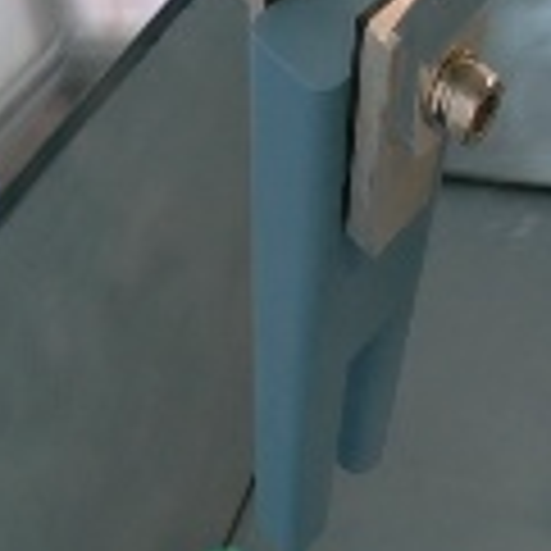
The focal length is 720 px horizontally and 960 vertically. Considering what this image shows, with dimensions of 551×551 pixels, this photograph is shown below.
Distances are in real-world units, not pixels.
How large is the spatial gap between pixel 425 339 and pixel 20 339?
295 millimetres

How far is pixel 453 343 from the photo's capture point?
0.54m

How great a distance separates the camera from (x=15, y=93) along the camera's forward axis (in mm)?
1016

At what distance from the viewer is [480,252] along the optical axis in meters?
0.60

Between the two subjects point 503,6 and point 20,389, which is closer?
point 20,389

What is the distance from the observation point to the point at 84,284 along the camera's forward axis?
1.523 ft

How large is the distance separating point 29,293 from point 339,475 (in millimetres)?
222

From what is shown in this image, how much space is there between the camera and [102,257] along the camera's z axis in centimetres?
47.7

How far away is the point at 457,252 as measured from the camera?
0.60 metres

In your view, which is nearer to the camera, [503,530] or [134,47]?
[503,530]

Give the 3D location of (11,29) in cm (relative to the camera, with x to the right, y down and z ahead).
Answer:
(-37.9, -26.5, 104.0)

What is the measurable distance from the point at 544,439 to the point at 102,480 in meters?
0.29

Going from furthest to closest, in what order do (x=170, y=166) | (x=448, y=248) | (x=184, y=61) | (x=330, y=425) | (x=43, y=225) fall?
(x=448, y=248), (x=184, y=61), (x=170, y=166), (x=43, y=225), (x=330, y=425)

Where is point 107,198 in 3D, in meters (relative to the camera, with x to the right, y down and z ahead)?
(-0.115, -0.040, 0.493)

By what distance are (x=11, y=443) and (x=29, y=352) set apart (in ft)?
0.14

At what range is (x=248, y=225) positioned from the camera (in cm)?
55.7

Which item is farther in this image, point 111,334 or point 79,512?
point 111,334

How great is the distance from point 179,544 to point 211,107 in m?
0.26

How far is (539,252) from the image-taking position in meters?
0.58

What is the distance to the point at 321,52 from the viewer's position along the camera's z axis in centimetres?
12.4

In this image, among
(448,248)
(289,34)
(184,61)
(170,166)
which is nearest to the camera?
(289,34)

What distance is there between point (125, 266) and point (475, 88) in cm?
39.7

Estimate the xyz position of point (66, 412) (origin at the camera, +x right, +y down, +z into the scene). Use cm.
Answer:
(-12.6, 6.2, 43.1)
